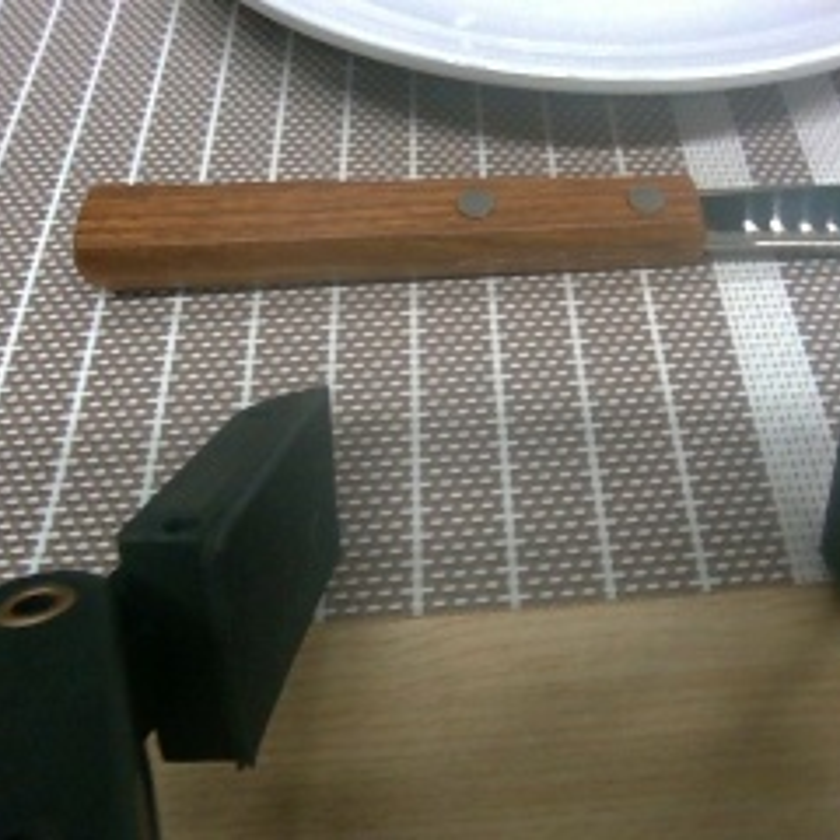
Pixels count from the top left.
Query: Compute the depth of the white plate @ (733,57) in camera coordinates. Use a full sentence.
Result: Measured from the camera, the white plate @ (733,57) is 129mm away.
Query: Please estimate the real-world length of the wooden utensil handle @ (306,232), taking its longest visible dimension. Use a full sentence.
Result: The object referred to as the wooden utensil handle @ (306,232) is roughly 96mm long.
Query: How much is the width of the wooden utensil handle @ (306,232)? Use a full sentence.
Result: The width of the wooden utensil handle @ (306,232) is 15mm.
